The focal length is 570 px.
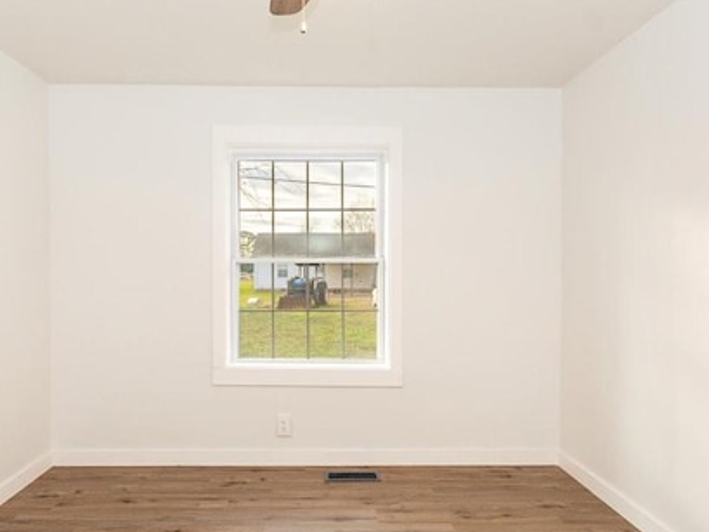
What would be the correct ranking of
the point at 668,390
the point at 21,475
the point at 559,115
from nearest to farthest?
the point at 668,390 → the point at 21,475 → the point at 559,115

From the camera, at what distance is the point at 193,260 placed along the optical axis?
344cm

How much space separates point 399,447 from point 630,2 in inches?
102

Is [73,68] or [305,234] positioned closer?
[73,68]

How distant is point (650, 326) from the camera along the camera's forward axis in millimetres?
2672

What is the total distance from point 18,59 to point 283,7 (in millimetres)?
1934

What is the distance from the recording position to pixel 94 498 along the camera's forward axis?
2.90 meters

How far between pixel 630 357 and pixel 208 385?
2.32 m

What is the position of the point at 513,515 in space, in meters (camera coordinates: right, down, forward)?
(0.78, 1.22, 2.83)

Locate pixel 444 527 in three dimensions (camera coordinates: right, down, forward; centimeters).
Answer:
(42, 122, 268)

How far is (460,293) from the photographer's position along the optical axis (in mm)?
3571

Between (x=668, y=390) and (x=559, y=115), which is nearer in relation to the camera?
(x=668, y=390)

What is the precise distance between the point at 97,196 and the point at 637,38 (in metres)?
3.01

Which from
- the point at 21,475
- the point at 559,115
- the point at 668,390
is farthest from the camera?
the point at 559,115

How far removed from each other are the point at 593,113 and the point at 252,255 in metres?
2.14

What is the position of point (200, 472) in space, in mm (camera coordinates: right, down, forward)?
(-922, 1227, 3324)

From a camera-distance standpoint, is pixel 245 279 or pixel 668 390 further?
pixel 245 279

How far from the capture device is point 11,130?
2953mm

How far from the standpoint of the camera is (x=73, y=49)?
2.84m

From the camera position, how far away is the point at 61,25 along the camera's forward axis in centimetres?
256

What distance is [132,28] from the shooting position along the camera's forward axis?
103 inches

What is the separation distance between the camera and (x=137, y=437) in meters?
3.40

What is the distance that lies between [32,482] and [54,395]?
0.51 metres
